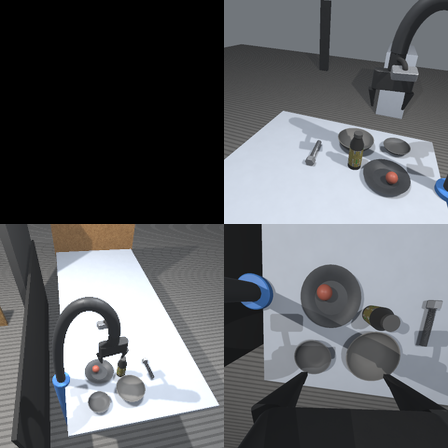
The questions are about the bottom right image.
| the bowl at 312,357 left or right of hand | left |
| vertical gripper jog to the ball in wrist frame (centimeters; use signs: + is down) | -10 |
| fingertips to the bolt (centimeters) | 31 |
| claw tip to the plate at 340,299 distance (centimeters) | 24 |
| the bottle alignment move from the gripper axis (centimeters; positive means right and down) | [+7, -5] |
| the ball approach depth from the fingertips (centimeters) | 18 |
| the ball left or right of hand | left |
